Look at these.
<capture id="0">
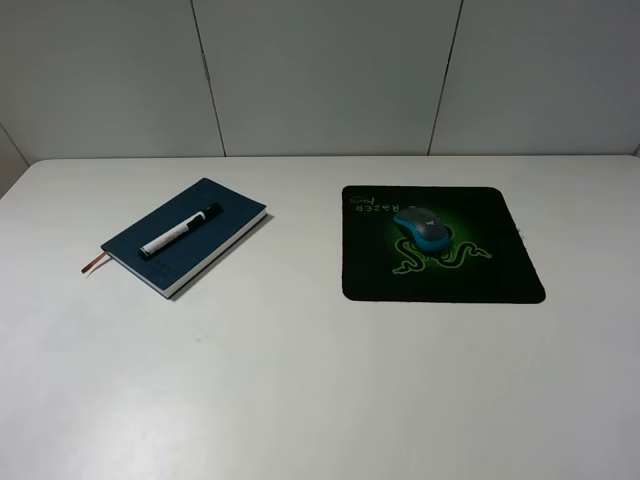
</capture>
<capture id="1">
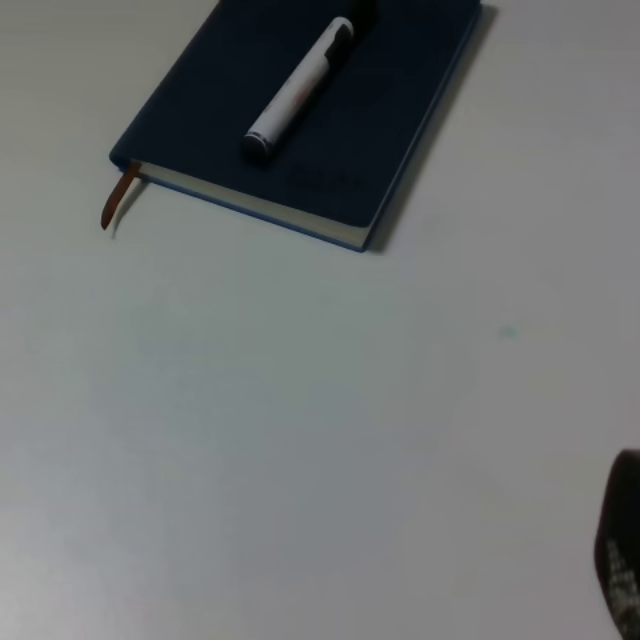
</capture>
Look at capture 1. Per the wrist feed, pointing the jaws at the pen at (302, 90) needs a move up.
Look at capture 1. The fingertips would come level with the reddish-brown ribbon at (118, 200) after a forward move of 32 cm.
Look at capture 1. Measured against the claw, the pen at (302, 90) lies right.
